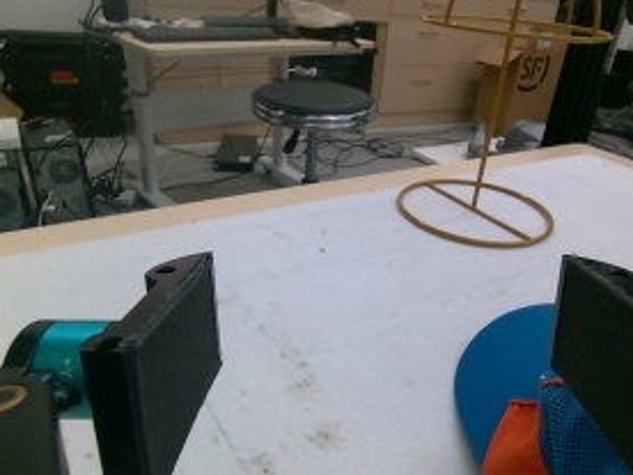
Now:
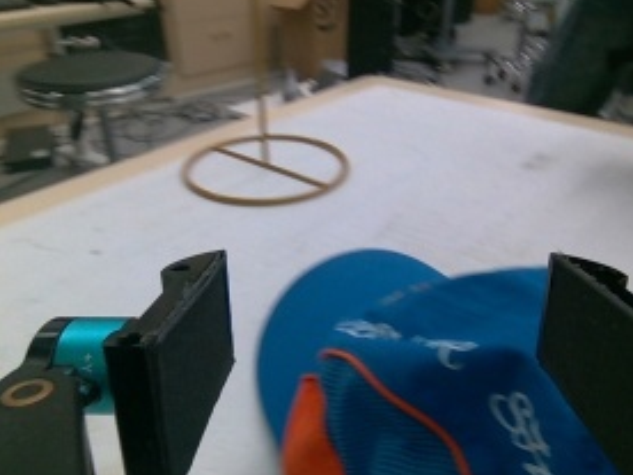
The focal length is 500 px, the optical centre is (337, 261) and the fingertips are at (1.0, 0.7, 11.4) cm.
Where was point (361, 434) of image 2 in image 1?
[583, 459]
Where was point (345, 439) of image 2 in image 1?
[564, 460]
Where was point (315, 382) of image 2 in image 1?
[529, 406]
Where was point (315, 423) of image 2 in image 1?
[526, 441]
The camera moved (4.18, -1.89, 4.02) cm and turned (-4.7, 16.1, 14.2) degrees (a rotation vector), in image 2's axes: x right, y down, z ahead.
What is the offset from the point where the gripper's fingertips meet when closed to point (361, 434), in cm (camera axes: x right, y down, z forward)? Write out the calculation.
Match in image 1: (583, 459)
Lens distortion: small
Without the rotation = (583, 459) rotated by (4.7, -16.1, -14.2) degrees = (454, 355)
Shift in x = 454 - 361 = 93 px
Pixels from centre = 454 - 337 = 117 px
Depth = (focal length · move right - pixels from centre · move ahead) / shift = (500 · 4.18 - 117 · 4.02) / 93 = (2090 - 470.34) / 93 = 1619.66 / 93 = 17.4 cm
Right of the camera = (x - centre x) · depth / focal length = (361 - 337) · 17.4 / 500 = 0.8 cm
Down from the camera = (y - centre y) · depth / focal length = (434 - 261) · 17.4 / 500 = 6.0 cm
Offset = (right, down, depth) - fingertips = (0.8, 6.0, 17.4) - (1.0, 0.7, 11.4) = (-0.2, 5.3, 6.0) cm
Between the fingers? no
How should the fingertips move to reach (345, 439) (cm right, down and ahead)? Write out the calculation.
Match in image 1: (564, 460)
Lens distortion: small
Without the rotation = (564, 460) rotated by (4.7, -16.1, -14.2) degrees = (439, 361)
Shift in x = 439 - 345 = 94 px
Pixels from centre = 439 - 337 = 102 px
Depth = (focal length · move right - pixels from centre · move ahead) / shift = (500 · 4.18 - 102 · 4.02) / 94 = (2090 - 410.04) / 94 = 1679.96 / 94 = 17.9 cm
Right of the camera = (x - centre x) · depth / focal length = (345 - 337) · 17.9 / 500 = 0.3 cm
Down from the camera = (y - centre y) · depth / focal length = (439 - 261) · 17.9 / 500 = 6.4 cm
Offset = (right, down, depth) - fingertips = (0.3, 6.4, 17.9) - (1.0, 0.7, 11.4) = (-0.7, 5.7, 6.5) cm
Between the fingers? no
